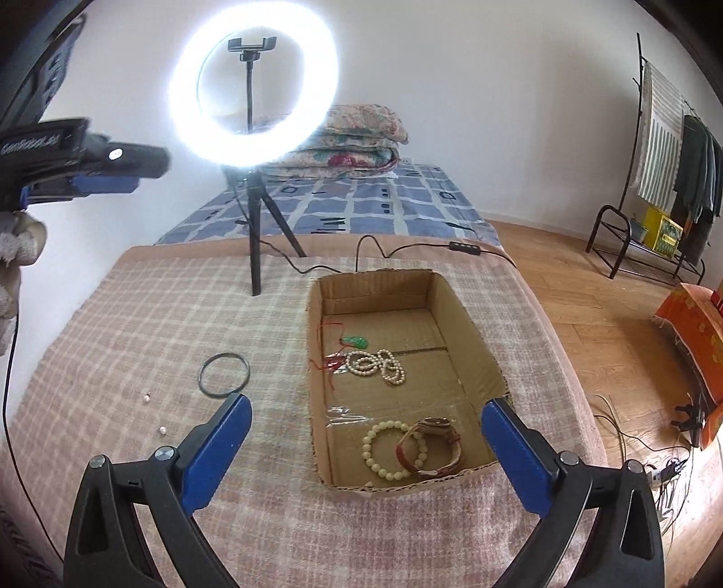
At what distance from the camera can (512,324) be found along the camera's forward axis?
37.3 cm

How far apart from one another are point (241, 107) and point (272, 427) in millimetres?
1432

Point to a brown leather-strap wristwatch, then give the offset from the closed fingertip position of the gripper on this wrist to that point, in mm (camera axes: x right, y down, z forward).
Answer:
(434, 446), offset (65, 87, 106)

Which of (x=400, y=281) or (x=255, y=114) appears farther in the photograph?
(x=255, y=114)

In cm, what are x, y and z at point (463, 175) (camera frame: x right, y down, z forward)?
(58.9, -82.3, 142.7)

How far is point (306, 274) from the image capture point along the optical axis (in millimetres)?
469

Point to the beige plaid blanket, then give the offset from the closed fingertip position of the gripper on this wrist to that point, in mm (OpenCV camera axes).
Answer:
(136, 317), offset (-412, -32, 249)

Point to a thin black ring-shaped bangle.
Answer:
[225,374]

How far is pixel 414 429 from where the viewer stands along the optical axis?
0.755 ft

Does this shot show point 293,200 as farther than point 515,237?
No

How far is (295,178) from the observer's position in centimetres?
104.9

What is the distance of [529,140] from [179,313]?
183.5 cm

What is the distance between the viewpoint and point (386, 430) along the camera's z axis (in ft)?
0.82

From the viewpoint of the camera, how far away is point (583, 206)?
54.40 inches

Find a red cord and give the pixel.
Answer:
(334, 365)

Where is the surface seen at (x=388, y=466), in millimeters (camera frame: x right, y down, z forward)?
(22, 136, 225)

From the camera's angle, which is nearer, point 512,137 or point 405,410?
point 405,410

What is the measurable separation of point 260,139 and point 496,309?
0.44 m

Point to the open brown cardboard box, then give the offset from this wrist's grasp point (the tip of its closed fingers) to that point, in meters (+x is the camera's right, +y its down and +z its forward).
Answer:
(466, 317), offset (0.114, -0.034, 0.169)

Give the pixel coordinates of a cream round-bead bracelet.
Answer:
(389, 448)

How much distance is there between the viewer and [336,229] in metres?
0.65

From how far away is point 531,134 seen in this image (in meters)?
1.16

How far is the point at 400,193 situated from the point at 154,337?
0.84m
